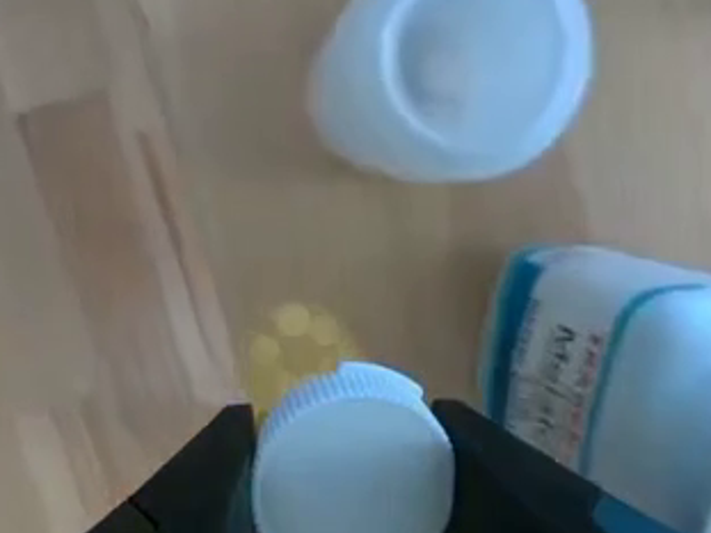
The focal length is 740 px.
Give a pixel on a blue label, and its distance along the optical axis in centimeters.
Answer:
[563,362], 12.6 centimeters

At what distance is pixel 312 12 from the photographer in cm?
15.3

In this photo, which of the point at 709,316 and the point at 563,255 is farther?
the point at 563,255

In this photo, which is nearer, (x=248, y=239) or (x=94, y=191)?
(x=248, y=239)

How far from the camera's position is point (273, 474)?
88mm

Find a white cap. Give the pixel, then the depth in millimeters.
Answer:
(348, 474), 89 millimeters

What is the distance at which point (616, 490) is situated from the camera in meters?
0.107

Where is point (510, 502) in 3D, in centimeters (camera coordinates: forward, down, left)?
(7.6, 2.4, -1.6)

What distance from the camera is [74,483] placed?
30.8 centimetres

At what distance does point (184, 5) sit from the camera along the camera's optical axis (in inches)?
5.84

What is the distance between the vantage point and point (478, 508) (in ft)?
0.271

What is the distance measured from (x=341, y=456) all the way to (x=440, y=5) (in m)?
0.057

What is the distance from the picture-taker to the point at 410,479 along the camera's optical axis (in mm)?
91

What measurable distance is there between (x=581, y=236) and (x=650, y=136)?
25 millimetres

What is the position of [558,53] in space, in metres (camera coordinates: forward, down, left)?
(0.098, -0.027, -0.025)

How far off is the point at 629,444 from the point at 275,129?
0.091 metres

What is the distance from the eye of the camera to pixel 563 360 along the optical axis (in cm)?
12.6

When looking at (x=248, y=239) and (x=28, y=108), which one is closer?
(x=248, y=239)

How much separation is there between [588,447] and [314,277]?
0.069m
